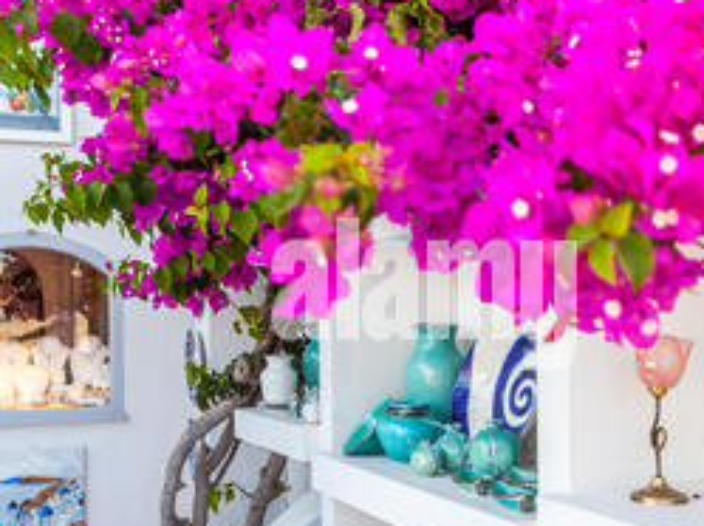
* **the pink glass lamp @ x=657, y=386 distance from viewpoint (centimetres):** 154.3
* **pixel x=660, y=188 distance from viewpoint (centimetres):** 82.0
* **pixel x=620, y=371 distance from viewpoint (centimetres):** 160.1
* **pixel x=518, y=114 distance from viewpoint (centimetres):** 94.6
